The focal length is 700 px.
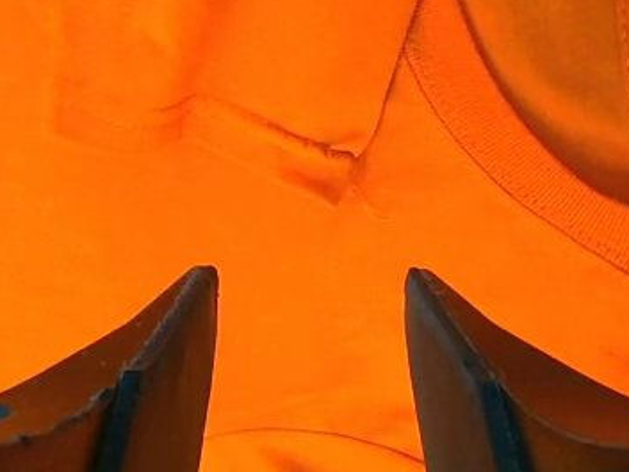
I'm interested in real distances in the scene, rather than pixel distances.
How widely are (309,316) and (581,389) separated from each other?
6.88 inches

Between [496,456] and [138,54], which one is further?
[138,54]

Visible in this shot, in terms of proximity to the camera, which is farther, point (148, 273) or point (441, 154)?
point (148, 273)

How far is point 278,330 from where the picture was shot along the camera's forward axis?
0.265 metres

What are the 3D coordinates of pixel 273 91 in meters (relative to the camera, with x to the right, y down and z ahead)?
(-0.013, -0.047, 0.224)

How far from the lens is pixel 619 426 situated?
0.069m

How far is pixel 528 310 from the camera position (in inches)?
8.68

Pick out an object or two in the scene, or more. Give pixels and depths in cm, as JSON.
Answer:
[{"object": "ribbed collar", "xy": [542, 196], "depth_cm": 20.3}]

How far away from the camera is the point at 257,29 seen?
8.55 inches

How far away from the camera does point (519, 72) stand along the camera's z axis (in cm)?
19.4

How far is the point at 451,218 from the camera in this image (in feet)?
0.715

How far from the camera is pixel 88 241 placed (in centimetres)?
28.8

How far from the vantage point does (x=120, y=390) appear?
86mm

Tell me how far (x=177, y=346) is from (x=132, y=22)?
151 millimetres

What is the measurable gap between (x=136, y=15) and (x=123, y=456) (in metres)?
0.177

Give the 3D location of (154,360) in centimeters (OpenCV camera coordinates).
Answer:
(-2.2, 1.7, 9.6)

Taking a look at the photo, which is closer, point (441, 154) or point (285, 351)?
point (441, 154)

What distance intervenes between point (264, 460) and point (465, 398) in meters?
0.213
